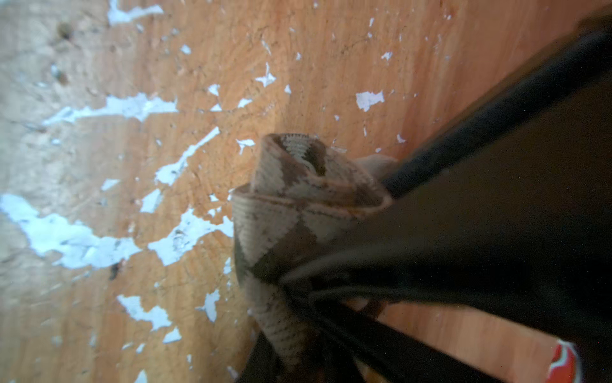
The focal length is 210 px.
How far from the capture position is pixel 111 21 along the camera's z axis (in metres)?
0.070

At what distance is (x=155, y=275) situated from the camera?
8.6cm

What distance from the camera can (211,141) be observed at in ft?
0.286

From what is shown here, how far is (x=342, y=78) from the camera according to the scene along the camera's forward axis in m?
0.108

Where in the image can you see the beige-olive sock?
(290, 205)

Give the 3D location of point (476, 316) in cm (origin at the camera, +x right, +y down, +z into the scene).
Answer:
(17.8, 12.3, 21.6)

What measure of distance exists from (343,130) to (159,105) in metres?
0.082

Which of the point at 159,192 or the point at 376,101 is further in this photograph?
the point at 376,101

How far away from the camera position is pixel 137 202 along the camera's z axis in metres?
0.080

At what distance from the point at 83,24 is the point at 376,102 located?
0.123m

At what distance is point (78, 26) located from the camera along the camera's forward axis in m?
0.067

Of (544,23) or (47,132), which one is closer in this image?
(47,132)

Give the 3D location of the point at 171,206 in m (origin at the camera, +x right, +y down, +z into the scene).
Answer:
(-0.051, 0.008, 0.085)

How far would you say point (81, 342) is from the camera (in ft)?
0.260

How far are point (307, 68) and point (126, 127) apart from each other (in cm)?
7.6

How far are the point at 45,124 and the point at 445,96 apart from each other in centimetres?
19.8

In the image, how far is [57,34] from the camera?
2.56 inches

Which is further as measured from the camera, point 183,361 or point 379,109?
point 379,109

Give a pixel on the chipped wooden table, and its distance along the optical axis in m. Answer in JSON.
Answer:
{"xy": [99, 166], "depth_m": 0.074}
